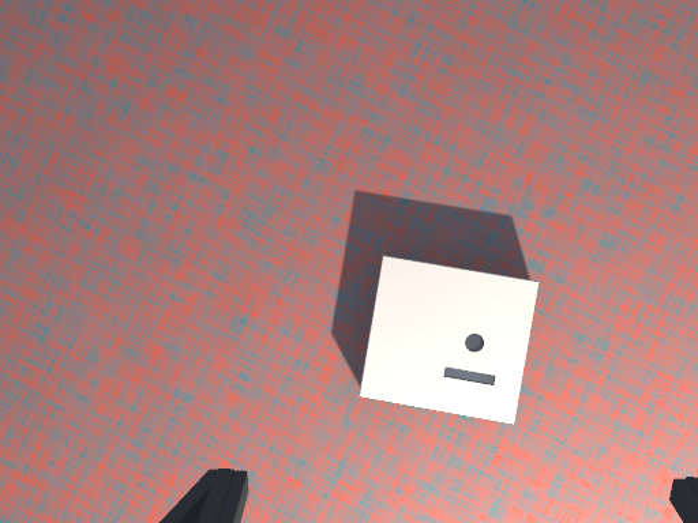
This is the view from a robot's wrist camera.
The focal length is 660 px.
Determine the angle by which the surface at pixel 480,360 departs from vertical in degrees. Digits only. 89
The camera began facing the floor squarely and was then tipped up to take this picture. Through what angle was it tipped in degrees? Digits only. 3
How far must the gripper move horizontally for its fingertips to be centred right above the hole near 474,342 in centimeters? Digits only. 4
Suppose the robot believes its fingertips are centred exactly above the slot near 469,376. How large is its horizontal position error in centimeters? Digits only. 4
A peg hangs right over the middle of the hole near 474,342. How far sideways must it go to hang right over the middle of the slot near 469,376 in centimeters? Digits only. 2
